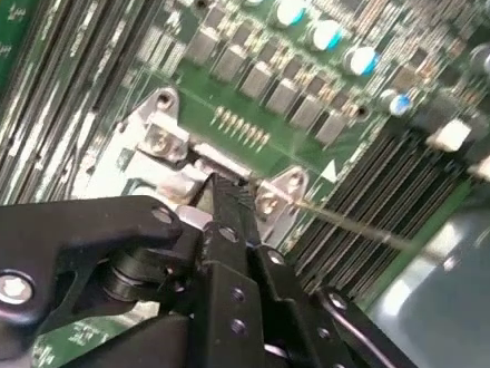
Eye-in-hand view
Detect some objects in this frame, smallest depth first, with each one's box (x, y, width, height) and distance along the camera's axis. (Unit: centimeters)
silver capacitor: [343, 46, 37, 30], 14.2 cm
white connector: [428, 119, 44, 34], 14.3 cm
silver capacitor: [380, 89, 33, 28], 14.8 cm

